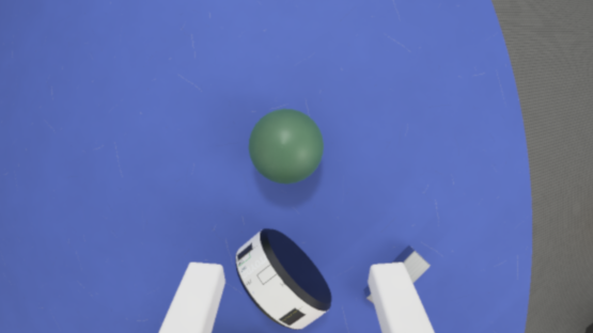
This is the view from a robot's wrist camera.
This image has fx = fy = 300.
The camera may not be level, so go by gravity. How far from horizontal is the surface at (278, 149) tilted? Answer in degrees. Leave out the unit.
8
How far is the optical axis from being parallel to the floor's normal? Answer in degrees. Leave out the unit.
5
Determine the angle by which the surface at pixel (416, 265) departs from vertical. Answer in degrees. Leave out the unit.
90
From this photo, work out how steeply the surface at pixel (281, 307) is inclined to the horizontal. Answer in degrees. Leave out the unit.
6
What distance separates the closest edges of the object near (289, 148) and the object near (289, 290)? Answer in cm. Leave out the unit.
3.9
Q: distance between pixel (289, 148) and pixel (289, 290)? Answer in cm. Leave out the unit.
9.9
